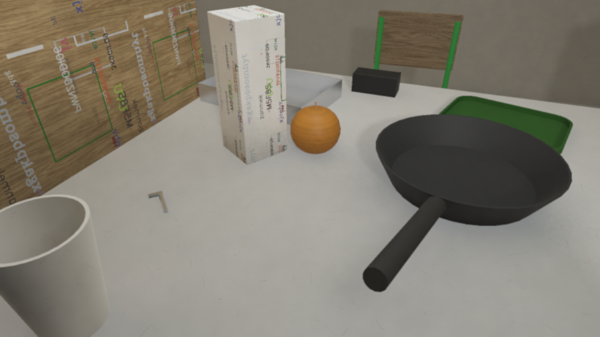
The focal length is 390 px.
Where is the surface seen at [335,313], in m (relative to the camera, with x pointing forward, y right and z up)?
(0.358, 0.032, -0.134)

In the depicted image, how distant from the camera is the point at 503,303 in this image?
1.208 ft

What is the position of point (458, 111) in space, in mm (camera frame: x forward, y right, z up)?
(726, 294, 105)

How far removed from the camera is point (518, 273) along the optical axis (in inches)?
15.70

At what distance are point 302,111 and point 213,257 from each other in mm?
255

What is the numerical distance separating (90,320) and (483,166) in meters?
0.516

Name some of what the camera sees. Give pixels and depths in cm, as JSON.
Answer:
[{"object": "box", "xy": [376, 81], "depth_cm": 78.9}, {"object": "cup", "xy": [56, 275], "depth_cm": 28.5}, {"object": "pan", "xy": [462, 175], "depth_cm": 54.4}]

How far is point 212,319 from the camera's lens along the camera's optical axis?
1.159 feet

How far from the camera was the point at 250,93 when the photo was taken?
52.4 cm

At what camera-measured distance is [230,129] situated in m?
0.579

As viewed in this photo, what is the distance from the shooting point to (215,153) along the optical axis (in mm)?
604

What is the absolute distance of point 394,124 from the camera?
0.590m

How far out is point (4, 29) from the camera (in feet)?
1.884

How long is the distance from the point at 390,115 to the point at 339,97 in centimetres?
12.0

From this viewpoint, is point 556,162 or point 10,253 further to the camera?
point 556,162

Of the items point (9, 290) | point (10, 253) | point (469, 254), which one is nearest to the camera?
point (9, 290)

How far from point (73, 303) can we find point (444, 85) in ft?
6.982

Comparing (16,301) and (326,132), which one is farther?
(326,132)
